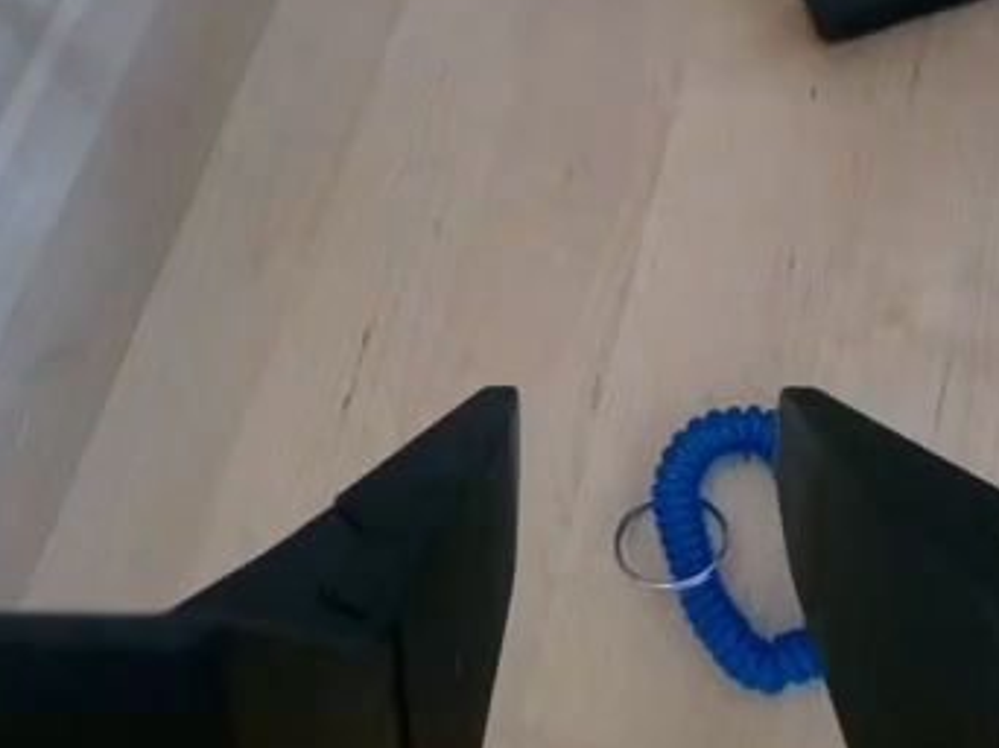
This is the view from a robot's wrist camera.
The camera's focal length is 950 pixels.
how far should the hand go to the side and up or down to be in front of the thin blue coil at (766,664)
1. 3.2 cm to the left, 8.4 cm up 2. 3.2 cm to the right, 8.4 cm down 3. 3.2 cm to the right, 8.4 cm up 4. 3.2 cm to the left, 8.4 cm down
2
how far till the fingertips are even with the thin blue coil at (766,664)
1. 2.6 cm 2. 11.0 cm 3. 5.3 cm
3
